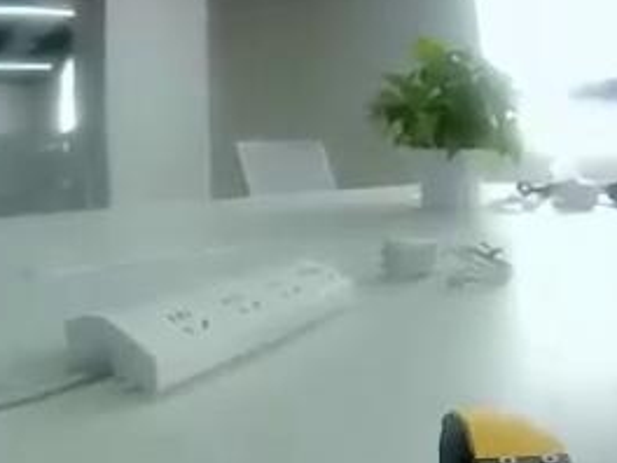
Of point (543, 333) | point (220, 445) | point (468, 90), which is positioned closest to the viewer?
point (220, 445)

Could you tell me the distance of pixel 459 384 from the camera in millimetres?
237

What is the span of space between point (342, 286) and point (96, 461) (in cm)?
23.2

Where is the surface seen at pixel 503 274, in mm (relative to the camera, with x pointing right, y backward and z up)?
(183, -432, -42)

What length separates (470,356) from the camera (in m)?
0.269

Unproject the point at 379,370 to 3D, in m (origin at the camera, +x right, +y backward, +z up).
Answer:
(0.041, -0.257, -0.073)

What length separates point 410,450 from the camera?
0.589 ft

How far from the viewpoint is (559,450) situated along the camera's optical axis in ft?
0.289

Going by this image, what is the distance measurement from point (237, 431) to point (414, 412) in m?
0.079

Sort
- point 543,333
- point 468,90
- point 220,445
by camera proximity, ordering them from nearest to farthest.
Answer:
point 220,445
point 543,333
point 468,90

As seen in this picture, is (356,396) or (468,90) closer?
(356,396)

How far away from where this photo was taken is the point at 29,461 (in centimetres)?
14.6

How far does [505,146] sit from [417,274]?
582 mm

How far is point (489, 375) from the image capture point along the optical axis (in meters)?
0.245

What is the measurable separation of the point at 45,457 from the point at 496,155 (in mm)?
934

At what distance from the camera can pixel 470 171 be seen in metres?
0.932

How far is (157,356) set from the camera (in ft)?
0.741

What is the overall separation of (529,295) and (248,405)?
0.269 m

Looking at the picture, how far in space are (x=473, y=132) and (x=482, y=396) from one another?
773mm

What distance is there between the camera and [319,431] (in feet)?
0.642

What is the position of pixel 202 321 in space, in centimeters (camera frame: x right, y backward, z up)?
(-5.8, -27.1, -5.1)

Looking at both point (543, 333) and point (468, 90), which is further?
point (468, 90)
